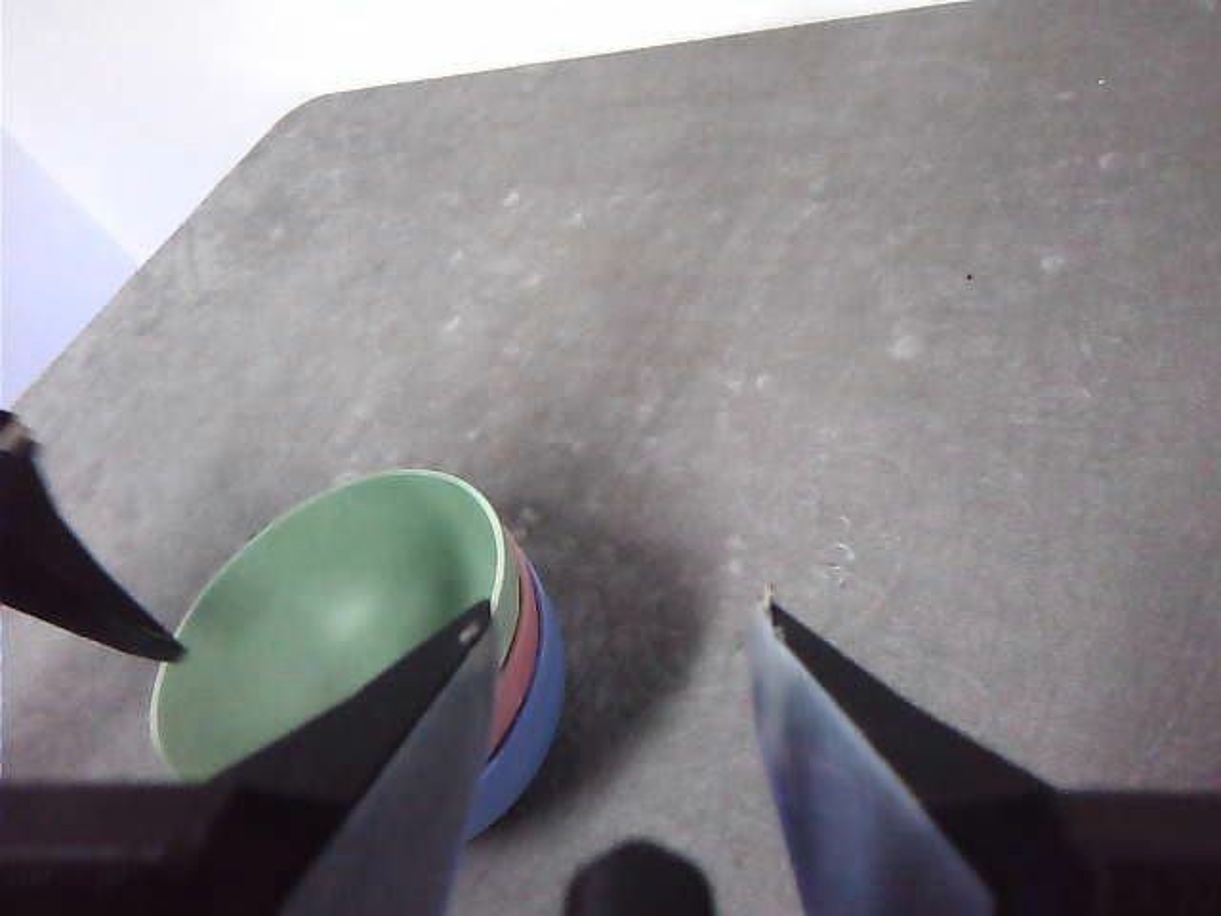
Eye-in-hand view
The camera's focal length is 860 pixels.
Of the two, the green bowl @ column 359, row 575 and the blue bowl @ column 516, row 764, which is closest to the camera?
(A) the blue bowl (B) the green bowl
A
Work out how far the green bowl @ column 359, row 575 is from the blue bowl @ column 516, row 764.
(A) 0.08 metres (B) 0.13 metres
B
